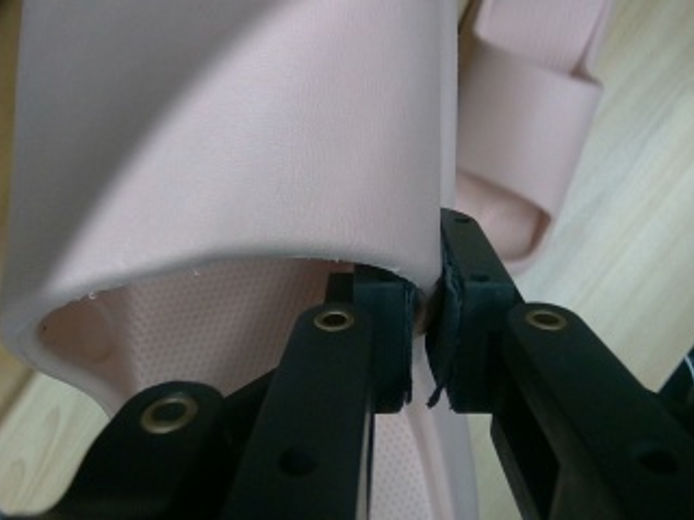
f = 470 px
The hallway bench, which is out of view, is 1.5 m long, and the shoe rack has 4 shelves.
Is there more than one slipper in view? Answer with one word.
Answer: Yes
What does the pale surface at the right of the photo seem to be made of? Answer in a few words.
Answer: Wood or a wood-look material
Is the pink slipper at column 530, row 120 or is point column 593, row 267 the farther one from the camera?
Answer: Point column 593, row 267.
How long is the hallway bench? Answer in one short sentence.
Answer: The hallway bench is 1.5 m long.
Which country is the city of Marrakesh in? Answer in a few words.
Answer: Morocco
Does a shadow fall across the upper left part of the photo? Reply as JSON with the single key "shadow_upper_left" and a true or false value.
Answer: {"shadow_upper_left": true}
